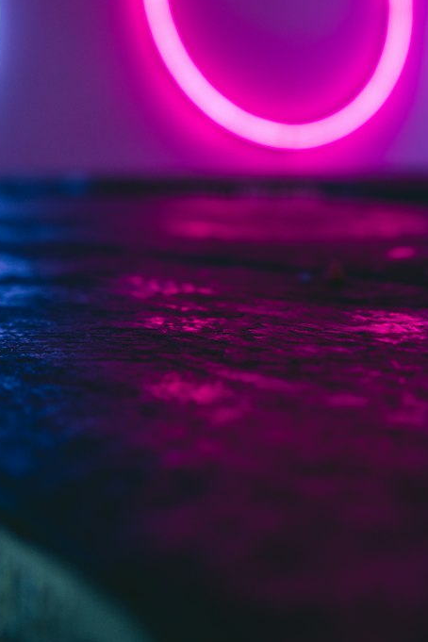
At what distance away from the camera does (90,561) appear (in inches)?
8.5

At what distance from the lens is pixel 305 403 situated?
0.34 meters

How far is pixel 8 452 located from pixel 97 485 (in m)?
0.04

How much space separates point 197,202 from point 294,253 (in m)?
1.17

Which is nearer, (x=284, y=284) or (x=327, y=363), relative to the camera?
(x=327, y=363)

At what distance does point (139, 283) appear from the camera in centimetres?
70

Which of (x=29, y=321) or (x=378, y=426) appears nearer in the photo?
(x=378, y=426)

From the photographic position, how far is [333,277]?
2.30 feet

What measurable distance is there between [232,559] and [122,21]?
3.59m

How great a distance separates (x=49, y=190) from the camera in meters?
2.71

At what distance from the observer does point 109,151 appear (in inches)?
144

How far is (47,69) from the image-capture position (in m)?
3.55

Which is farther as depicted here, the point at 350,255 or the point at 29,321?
the point at 350,255

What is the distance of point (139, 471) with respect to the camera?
275mm

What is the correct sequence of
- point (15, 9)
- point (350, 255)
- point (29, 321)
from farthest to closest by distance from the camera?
point (15, 9)
point (350, 255)
point (29, 321)

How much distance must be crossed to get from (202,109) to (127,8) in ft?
1.45

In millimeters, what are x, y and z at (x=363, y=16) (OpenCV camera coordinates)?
(588, -1191, 4058)

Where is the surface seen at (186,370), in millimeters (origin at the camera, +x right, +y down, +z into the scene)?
(-10, 18, 403)

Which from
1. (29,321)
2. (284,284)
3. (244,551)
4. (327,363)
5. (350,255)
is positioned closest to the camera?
(244,551)

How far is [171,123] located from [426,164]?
3.83 feet

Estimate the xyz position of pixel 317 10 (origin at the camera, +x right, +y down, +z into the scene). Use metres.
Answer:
(0.40, -1.18, 3.96)

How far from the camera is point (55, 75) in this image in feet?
11.7

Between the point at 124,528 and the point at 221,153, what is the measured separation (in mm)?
3652
